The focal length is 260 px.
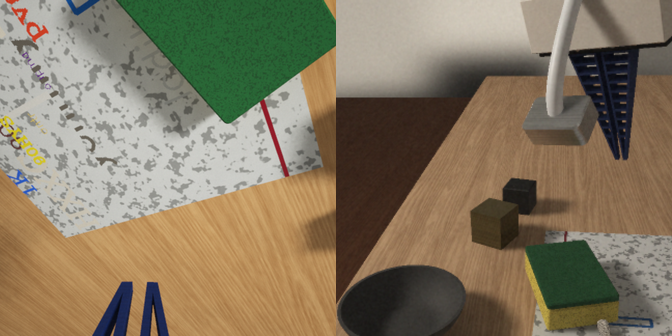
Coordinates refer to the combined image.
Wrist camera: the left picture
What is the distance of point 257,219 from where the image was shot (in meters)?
0.22

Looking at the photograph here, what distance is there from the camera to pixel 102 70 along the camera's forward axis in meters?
0.17

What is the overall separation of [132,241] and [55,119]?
136 mm

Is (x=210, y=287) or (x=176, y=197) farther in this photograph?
(x=210, y=287)

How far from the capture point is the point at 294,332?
0.31 meters

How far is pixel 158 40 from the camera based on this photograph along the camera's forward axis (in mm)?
129

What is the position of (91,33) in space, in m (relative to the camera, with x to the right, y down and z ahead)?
(-0.046, -0.082, 0.161)

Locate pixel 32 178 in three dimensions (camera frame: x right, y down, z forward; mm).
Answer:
(-122, 10, 238)

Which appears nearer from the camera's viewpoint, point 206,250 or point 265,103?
point 265,103

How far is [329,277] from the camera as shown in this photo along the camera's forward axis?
24.4 centimetres

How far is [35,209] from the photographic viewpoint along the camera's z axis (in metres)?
0.26

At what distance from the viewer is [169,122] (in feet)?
0.61

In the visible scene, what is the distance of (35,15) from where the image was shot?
16.1 centimetres

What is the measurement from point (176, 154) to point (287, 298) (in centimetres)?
20.3

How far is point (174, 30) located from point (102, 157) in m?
0.12

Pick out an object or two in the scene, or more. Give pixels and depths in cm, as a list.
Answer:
- sponge [237, 44]: 12.4 cm

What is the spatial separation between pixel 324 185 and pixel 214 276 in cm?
14.5

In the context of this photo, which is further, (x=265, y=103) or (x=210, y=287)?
(x=210, y=287)
